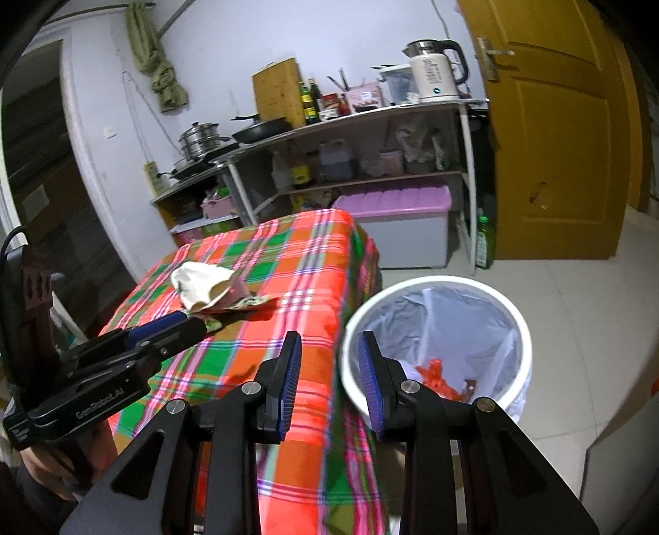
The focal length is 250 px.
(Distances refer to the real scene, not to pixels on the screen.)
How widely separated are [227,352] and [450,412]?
0.927ft

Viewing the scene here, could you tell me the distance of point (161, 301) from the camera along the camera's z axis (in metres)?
0.45

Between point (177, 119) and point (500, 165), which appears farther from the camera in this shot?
point (177, 119)

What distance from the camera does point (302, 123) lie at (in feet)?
3.71

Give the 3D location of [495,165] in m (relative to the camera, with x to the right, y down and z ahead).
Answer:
(0.655, -0.434, 0.763)

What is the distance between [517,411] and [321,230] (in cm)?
46.0

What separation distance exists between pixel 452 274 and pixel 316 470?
1053mm

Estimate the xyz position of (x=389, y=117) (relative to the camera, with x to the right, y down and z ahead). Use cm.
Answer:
(31.2, -81.2, 108.4)

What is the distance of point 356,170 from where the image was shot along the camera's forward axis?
120.2 centimetres

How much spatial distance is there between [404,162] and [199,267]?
3.538 feet

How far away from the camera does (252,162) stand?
120.1 centimetres

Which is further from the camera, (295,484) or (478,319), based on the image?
(478,319)

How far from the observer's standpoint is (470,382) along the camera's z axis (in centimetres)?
35.0

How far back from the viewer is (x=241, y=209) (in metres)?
1.17

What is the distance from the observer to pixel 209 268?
0.34 m

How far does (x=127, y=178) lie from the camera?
1.10 m

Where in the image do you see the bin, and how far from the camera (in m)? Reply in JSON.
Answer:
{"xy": [437, 342], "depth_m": 0.390}

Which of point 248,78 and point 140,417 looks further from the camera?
point 248,78
